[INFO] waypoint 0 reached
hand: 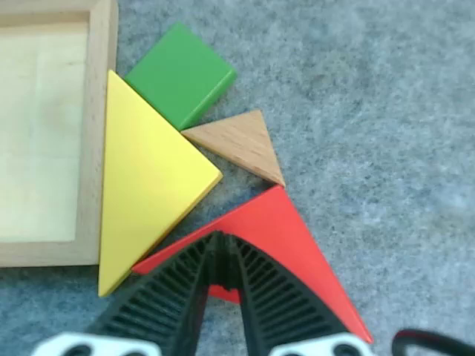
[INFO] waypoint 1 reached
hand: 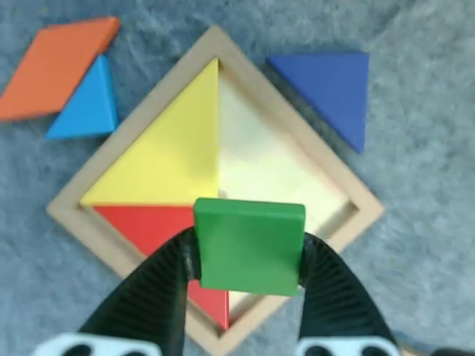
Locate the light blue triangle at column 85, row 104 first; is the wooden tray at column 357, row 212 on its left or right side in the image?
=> right
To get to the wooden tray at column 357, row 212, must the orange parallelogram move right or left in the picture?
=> right
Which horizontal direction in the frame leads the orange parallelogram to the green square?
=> right
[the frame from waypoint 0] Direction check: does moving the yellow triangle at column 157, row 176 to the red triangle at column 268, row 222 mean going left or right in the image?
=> right
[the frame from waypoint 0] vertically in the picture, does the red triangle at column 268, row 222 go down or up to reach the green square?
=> up
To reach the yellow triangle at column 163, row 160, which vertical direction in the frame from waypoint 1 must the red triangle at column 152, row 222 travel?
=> up
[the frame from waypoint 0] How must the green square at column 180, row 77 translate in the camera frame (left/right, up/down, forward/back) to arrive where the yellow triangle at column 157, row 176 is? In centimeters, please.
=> 0.8 centimetres left; 4.2 centimetres down; 0.7 centimetres back
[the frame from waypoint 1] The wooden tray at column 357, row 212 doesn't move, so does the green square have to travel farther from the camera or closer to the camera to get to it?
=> farther
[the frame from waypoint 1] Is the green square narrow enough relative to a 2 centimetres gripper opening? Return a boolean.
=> false
